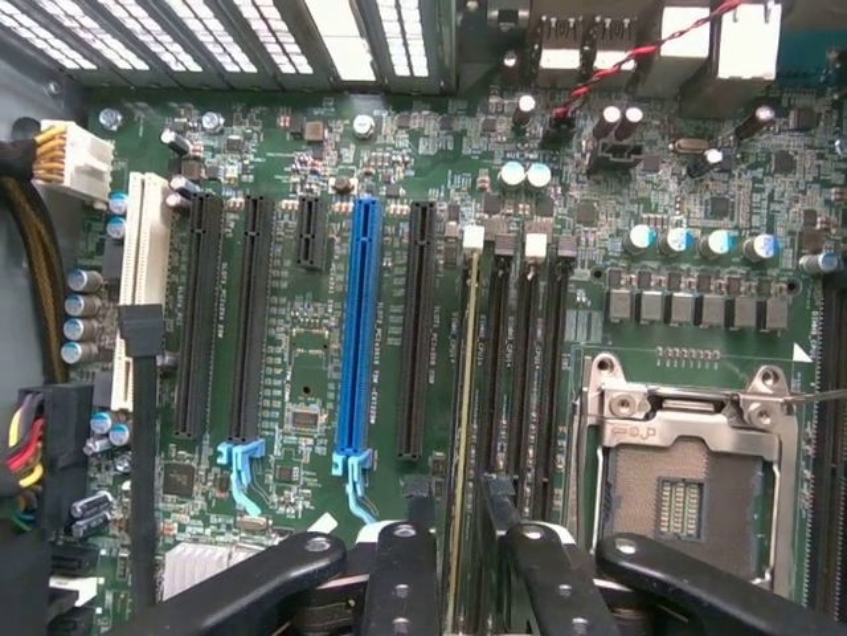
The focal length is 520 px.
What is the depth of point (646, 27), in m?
0.17
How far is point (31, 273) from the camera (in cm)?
19.0
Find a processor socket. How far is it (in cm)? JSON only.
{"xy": [682, 484], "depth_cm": 17.9}
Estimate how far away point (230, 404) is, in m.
0.19
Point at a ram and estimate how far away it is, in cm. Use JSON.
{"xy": [466, 384], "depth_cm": 18.6}
